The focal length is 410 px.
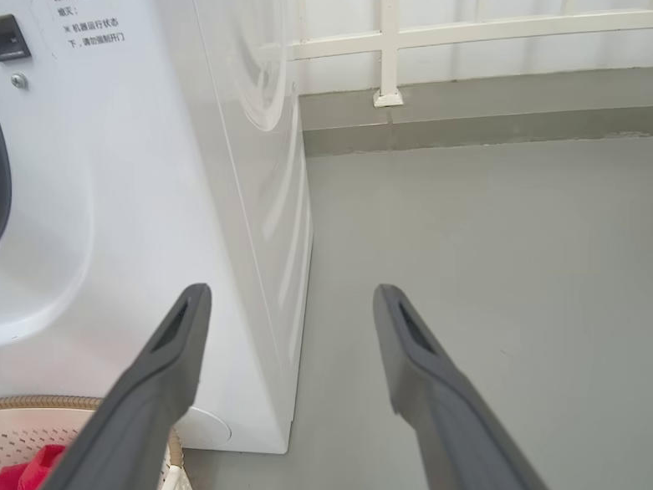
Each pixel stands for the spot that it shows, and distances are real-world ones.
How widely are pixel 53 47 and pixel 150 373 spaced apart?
0.648 ft

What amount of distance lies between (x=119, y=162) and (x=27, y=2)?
87 mm

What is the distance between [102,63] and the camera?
0.643ft

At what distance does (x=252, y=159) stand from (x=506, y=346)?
0.467 metres

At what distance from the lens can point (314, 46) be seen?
3.725 ft

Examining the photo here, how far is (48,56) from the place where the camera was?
8.25 inches

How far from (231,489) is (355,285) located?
0.379m

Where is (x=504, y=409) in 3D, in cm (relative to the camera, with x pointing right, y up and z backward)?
(22.5, -20.9, -53.3)

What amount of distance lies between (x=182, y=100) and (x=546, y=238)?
0.750m

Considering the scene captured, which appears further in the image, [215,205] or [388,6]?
[388,6]

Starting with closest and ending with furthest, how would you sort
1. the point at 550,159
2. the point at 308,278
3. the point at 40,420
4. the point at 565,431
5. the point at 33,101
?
1. the point at 33,101
2. the point at 40,420
3. the point at 565,431
4. the point at 308,278
5. the point at 550,159

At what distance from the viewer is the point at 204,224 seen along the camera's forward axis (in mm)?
258

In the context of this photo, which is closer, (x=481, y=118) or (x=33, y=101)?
(x=33, y=101)

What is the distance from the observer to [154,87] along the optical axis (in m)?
0.203

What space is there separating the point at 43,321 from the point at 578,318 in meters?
0.698

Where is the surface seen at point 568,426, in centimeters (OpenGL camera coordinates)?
(29.3, -22.1, -51.1)

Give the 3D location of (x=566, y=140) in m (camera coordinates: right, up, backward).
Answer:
(0.583, 0.253, -1.070)

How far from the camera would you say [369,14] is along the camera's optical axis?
111.0 cm

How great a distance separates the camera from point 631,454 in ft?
1.580

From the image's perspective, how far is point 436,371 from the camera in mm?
79

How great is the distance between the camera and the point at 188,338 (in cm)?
8.4

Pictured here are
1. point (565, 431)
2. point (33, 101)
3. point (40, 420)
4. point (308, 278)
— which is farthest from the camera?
point (308, 278)
